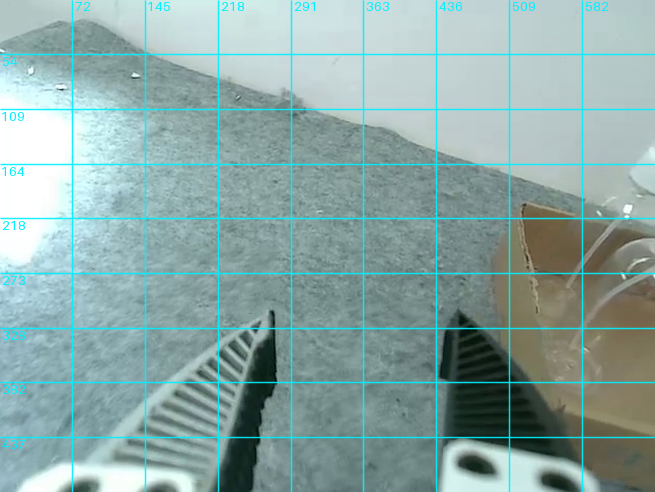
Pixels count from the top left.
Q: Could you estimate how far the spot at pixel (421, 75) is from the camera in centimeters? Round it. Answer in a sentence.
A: The depth is 42 cm.
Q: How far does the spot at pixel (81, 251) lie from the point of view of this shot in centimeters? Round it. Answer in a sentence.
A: The camera is 30 cm from the spot at pixel (81, 251).
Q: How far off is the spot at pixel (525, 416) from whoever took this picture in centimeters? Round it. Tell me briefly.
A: Somewhere near 9 cm.
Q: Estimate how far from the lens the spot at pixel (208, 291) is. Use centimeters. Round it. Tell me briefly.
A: About 29 cm from the camera.
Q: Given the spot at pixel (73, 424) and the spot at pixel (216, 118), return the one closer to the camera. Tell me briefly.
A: the spot at pixel (73, 424)
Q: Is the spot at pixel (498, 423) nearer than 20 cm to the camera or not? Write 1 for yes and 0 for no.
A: 1
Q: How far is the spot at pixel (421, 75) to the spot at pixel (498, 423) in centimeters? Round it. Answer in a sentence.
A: That's roughly 39 cm.
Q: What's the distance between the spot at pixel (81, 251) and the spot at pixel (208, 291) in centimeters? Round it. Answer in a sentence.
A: I get 9 cm.
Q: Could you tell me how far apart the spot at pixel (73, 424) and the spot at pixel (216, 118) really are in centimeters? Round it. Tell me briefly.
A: 29 cm
